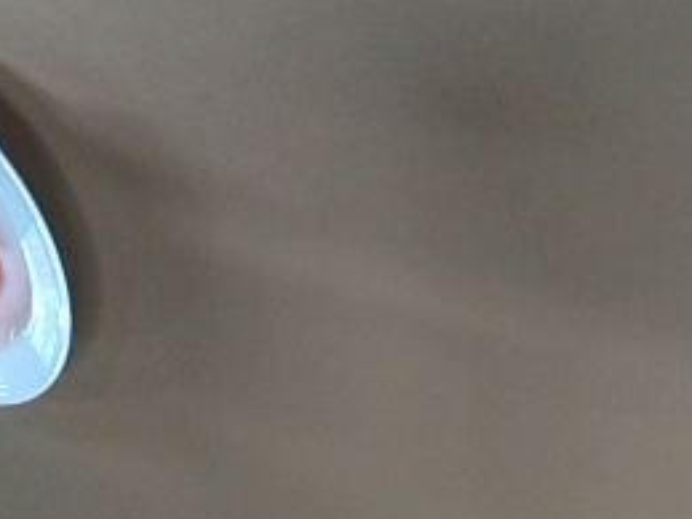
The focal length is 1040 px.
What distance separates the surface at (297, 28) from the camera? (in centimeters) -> That's 40.8cm.
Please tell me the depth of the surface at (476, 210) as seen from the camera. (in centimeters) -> Maybe 41.0cm.
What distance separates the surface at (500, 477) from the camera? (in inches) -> That's 18.7in.
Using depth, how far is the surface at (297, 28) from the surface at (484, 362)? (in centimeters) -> Estimated: 16.0cm.
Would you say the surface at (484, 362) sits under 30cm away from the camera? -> No
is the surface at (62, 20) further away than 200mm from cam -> Yes
